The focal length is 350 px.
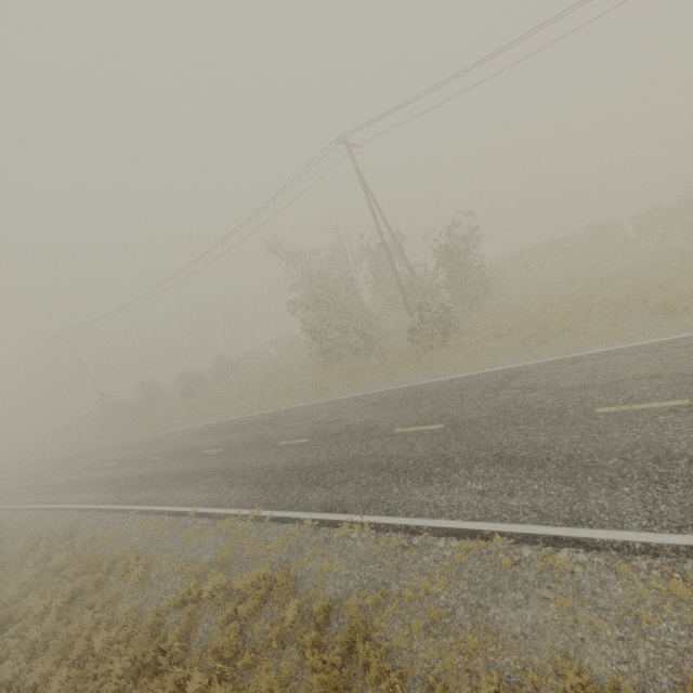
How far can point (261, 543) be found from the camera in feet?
33.4

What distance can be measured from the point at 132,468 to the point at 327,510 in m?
17.2

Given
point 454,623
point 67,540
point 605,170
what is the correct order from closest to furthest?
point 454,623, point 67,540, point 605,170

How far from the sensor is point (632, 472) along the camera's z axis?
693 cm

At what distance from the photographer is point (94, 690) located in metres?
7.86

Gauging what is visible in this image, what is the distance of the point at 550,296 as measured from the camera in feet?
57.2

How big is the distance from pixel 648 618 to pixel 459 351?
1217cm

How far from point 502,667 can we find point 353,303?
1675 centimetres

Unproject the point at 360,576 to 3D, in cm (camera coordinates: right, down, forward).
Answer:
(30, 513, 773)

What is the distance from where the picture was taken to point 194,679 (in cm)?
685

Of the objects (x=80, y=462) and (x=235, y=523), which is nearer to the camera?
(x=235, y=523)

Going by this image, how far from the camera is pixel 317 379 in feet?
70.6

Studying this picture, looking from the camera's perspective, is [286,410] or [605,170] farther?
[605,170]

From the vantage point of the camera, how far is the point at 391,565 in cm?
762

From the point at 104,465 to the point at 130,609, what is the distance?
63.2 feet

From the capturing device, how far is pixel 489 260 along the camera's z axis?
28.0m

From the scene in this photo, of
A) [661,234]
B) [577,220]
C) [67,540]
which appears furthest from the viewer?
[577,220]

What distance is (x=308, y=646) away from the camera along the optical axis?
21.4 feet

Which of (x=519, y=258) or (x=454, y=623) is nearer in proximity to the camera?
(x=454, y=623)

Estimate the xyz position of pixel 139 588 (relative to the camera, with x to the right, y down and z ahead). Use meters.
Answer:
(-6.35, 7.41, 10.61)

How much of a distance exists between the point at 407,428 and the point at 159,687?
8.67 m

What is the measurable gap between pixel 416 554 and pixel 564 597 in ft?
9.33
